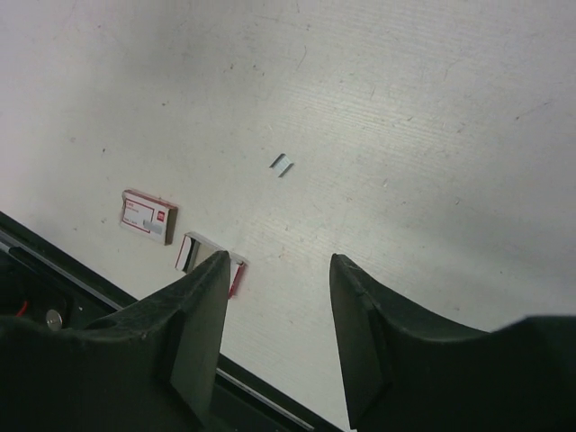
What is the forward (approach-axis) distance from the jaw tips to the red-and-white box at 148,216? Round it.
Around 0.15 metres to go.
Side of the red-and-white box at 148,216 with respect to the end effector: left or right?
That's left.
